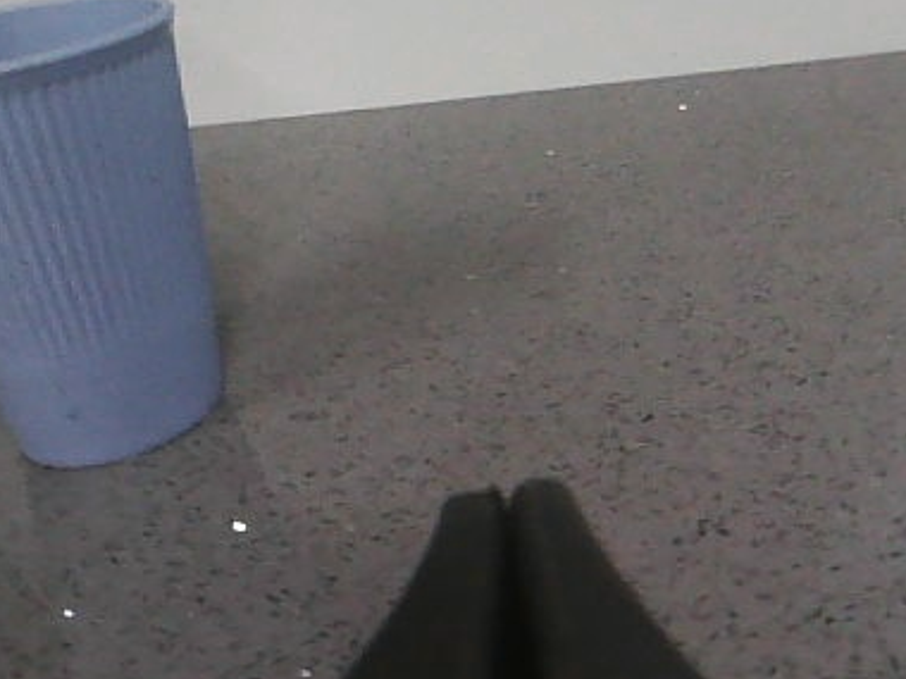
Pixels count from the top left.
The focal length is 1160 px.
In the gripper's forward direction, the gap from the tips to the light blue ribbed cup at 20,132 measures 15.6cm.
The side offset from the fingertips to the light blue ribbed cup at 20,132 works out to 10.8cm to the left.
